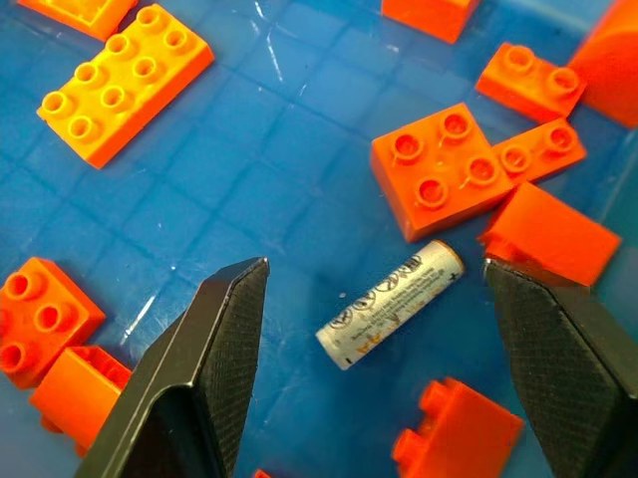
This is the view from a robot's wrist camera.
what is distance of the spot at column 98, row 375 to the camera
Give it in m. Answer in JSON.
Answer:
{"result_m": 0.111}
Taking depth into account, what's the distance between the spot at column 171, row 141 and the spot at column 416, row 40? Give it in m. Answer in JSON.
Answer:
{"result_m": 0.101}
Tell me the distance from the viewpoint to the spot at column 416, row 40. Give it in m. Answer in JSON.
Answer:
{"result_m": 0.151}
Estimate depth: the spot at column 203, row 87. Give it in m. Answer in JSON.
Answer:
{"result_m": 0.153}
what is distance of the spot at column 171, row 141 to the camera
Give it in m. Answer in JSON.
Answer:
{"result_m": 0.147}
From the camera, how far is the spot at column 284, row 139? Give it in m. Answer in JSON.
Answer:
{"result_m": 0.144}
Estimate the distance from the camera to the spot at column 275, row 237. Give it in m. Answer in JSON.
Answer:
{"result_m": 0.135}
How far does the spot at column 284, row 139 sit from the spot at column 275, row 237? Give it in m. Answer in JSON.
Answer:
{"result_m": 0.037}
